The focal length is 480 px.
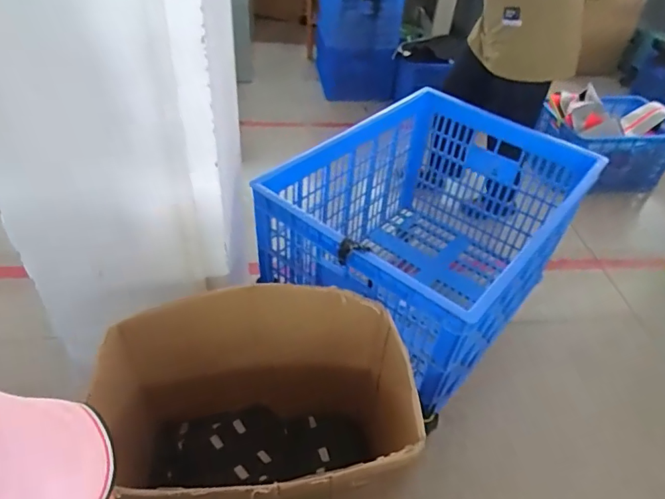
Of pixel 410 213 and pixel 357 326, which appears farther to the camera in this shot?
pixel 410 213

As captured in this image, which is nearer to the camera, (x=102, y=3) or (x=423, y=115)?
(x=102, y=3)

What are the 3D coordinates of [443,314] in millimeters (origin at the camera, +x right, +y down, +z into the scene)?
(233, 137, 1010)

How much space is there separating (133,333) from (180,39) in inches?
22.67

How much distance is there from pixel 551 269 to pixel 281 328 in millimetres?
1428

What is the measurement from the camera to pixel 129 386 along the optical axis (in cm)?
109.0

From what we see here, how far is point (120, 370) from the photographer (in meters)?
1.05

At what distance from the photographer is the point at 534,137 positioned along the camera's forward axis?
1.57m

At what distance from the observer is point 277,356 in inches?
43.56

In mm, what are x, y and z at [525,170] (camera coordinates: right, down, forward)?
(668, -272, 1666)

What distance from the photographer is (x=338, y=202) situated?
1641mm

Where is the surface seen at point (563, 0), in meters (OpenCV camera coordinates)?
(0.761, -0.820, 1.588)

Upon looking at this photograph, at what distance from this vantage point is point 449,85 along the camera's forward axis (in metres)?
2.07

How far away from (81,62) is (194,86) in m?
0.35

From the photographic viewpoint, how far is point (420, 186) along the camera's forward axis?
2.00 metres

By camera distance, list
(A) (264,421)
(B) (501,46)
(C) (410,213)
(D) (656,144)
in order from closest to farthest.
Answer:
(A) (264,421) < (B) (501,46) < (C) (410,213) < (D) (656,144)

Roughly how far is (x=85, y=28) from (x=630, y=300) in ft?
6.79

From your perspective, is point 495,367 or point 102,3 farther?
point 495,367

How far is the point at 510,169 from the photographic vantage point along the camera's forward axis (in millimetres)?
1692

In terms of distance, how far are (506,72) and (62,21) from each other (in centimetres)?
153.3

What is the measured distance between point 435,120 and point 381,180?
0.29 metres

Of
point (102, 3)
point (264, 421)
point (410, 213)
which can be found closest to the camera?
point (102, 3)

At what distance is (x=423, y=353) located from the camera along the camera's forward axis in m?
1.14
